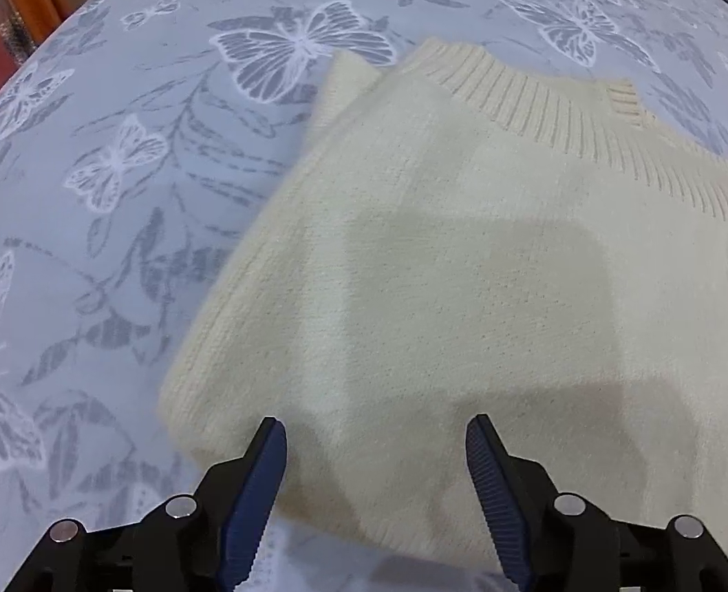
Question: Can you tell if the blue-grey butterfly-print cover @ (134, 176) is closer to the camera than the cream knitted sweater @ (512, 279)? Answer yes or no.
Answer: No.

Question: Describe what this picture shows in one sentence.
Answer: A cream knitted sweater lies on a blue-grey cover printed with butterflies and leaves, with two dark gripper fingers at the bottom of the view.

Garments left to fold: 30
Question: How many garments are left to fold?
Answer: 30 garments

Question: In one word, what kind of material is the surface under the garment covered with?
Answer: Fabric

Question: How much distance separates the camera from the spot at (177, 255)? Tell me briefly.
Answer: About 18.6 cm from the camera.

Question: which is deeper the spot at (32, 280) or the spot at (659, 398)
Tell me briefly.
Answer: I think the spot at (32, 280).

